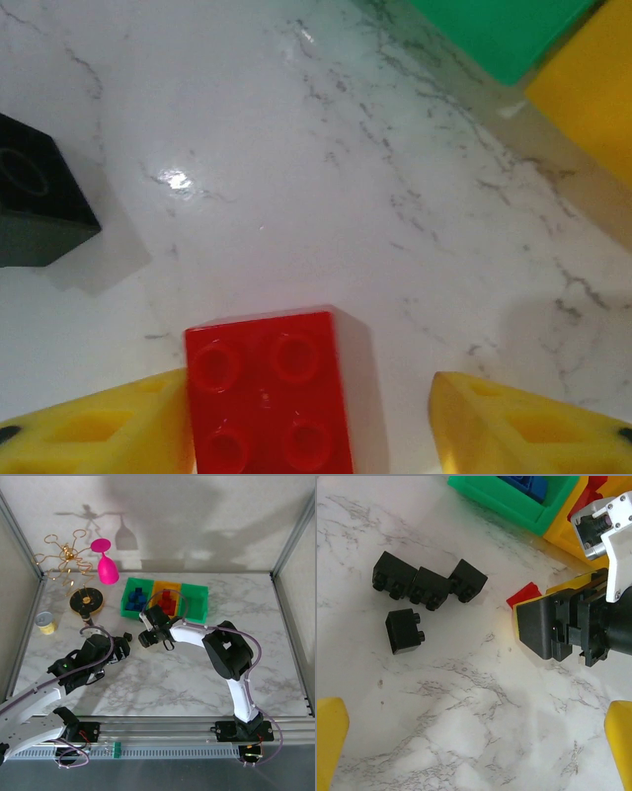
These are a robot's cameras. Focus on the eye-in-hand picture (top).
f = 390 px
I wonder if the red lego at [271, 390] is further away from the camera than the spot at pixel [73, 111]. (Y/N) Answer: N
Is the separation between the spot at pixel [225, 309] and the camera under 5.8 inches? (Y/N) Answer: Y
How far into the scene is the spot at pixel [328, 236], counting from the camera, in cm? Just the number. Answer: 10.0
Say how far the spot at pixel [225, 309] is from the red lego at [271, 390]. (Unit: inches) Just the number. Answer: 1.1
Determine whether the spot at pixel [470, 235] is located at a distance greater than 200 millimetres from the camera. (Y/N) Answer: N
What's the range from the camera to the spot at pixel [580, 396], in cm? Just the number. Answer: 9.1
